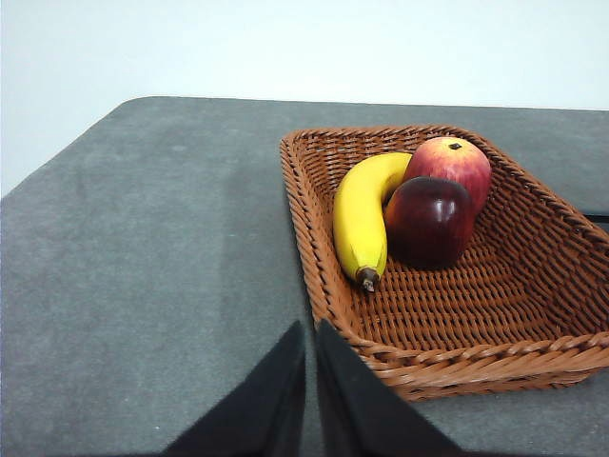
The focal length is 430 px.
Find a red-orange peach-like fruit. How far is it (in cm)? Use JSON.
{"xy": [448, 163], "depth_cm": 34.4}
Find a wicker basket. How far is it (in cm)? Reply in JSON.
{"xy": [534, 352], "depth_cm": 21.0}
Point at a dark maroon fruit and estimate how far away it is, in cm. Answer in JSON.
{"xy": [428, 220], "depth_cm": 30.6}
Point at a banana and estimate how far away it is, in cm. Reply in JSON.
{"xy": [361, 214], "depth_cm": 32.7}
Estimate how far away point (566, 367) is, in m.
0.207
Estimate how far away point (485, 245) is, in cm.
37.1
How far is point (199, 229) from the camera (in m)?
0.394
